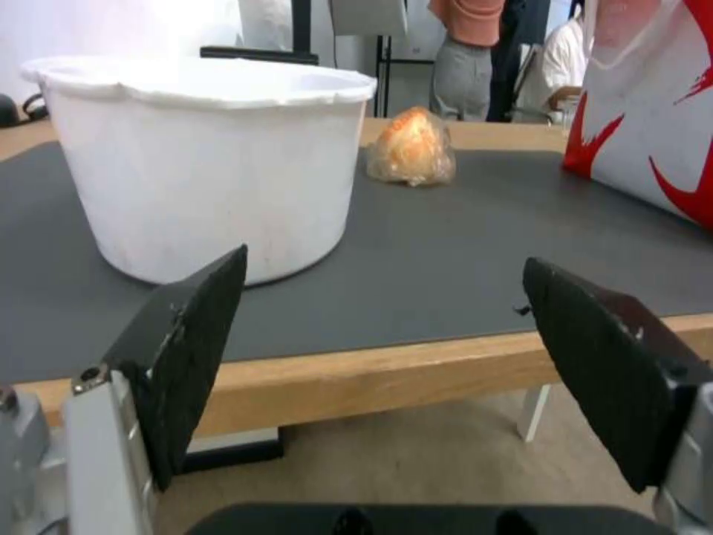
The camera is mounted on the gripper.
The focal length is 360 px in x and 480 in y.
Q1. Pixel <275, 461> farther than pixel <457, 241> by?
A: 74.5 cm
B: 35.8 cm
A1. A

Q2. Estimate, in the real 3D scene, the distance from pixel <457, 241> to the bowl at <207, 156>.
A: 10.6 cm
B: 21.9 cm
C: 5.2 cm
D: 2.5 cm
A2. B

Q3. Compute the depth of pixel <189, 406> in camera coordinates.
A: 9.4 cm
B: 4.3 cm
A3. A

